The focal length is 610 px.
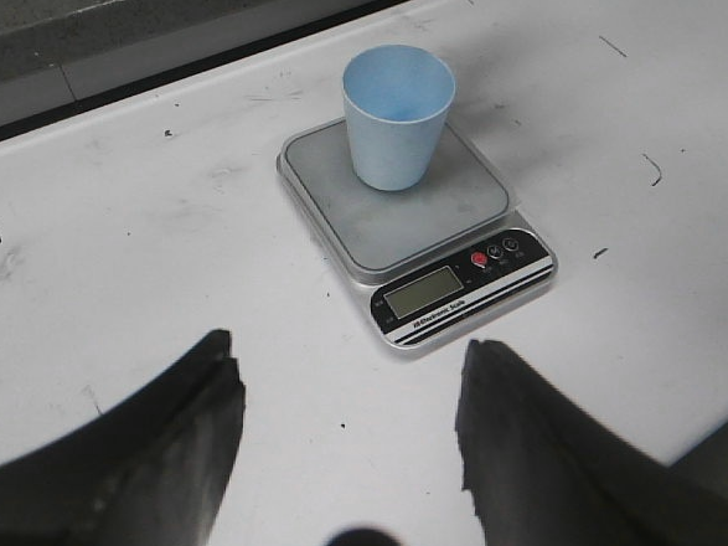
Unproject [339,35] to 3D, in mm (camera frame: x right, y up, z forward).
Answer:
(-25, 241, 607)

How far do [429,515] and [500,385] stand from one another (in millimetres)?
293

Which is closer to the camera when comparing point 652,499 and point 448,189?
point 652,499

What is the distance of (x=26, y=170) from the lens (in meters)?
0.499

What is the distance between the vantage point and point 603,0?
65.4 cm

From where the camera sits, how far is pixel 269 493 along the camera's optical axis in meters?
0.371

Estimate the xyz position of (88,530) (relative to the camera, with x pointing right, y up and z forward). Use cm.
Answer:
(-2.8, -2.6, 6.3)

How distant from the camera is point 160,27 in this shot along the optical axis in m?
0.509

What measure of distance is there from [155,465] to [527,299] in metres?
0.395

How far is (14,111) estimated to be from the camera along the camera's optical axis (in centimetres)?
51.1

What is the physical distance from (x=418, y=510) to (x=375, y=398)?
72 mm

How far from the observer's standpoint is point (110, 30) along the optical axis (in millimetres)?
487

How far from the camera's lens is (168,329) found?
42.7 cm

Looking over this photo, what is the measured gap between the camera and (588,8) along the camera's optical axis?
646mm

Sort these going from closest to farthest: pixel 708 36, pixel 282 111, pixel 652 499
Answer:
pixel 652 499, pixel 282 111, pixel 708 36

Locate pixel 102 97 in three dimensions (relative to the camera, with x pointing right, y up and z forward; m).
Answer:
(-0.237, 0.159, 0.545)

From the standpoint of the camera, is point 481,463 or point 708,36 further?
point 708,36

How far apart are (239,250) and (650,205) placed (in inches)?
13.14

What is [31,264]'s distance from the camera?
1.482ft

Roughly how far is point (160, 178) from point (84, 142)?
80 mm

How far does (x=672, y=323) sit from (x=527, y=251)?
0.113 m

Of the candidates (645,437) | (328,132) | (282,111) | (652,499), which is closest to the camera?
(652,499)

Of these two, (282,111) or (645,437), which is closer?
(645,437)
